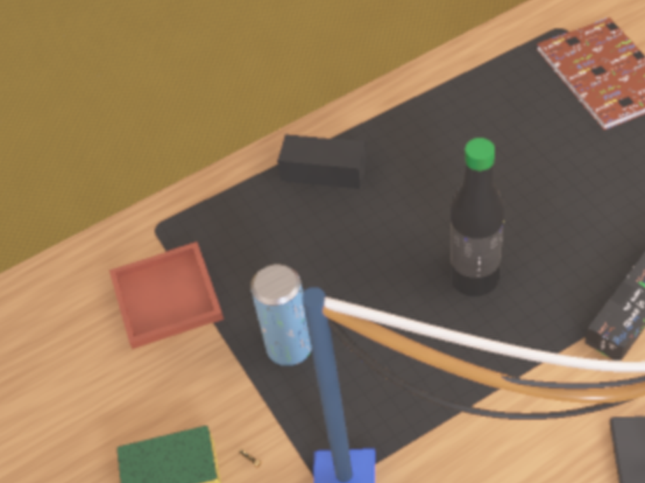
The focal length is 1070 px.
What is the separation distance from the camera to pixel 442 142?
142.8 cm

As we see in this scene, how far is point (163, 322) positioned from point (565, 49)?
2.239 feet

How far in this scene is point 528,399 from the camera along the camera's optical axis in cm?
118.5

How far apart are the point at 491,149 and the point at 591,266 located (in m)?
0.266

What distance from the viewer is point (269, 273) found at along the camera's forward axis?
3.790 ft

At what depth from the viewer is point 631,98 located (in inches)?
56.38

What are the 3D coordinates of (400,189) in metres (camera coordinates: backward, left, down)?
(-1.385, -0.101, -0.067)

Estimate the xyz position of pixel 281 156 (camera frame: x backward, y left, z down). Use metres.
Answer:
(-1.383, 0.053, -0.109)

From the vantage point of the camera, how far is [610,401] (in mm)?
988

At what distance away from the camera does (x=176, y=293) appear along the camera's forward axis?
1.313 metres

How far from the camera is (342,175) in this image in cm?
137.7

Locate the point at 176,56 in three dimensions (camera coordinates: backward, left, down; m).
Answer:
(-2.880, 0.388, -0.491)

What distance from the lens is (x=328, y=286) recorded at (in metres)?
1.302

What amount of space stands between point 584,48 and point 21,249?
1.508m

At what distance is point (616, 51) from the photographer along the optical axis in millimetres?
1490
